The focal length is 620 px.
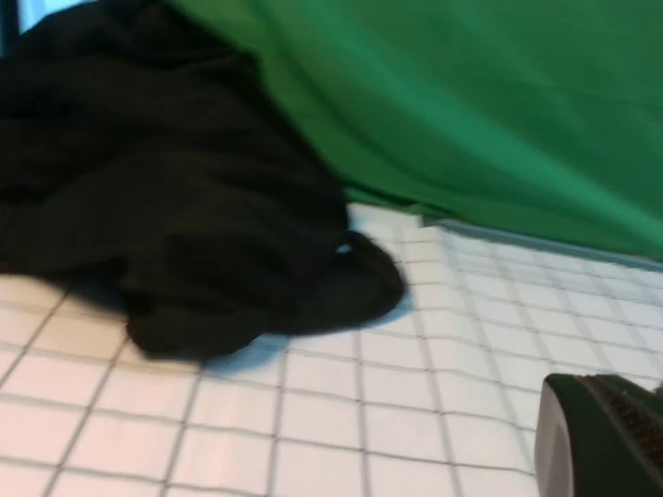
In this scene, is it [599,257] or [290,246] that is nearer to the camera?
[290,246]

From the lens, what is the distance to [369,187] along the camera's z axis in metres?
0.633

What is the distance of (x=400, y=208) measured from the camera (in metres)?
0.640

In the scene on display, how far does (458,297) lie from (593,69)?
25.9cm

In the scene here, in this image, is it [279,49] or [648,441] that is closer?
[648,441]

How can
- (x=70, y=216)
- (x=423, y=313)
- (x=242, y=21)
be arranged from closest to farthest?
(x=70, y=216) < (x=423, y=313) < (x=242, y=21)

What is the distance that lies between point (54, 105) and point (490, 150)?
15.17 inches

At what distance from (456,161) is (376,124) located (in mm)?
88

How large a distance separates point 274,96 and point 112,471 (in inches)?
15.37

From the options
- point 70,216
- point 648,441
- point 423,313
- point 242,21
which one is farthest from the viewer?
point 242,21

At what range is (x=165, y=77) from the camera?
48.6 centimetres

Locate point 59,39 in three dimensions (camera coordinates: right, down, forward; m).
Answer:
(-0.212, -0.163, 0.501)

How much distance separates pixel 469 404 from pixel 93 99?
0.337 meters

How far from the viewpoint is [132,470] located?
304 millimetres

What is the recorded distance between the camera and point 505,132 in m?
0.608

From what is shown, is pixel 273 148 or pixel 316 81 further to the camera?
pixel 316 81

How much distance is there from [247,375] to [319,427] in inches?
2.27

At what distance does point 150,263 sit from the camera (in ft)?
1.192

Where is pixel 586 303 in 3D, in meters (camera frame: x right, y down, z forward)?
(0.234, 0.050, 0.564)

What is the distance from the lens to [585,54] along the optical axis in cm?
57.5

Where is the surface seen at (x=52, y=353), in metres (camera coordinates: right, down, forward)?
(-0.161, 0.060, 0.366)

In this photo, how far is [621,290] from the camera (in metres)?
0.604

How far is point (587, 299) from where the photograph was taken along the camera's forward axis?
22.47 inches
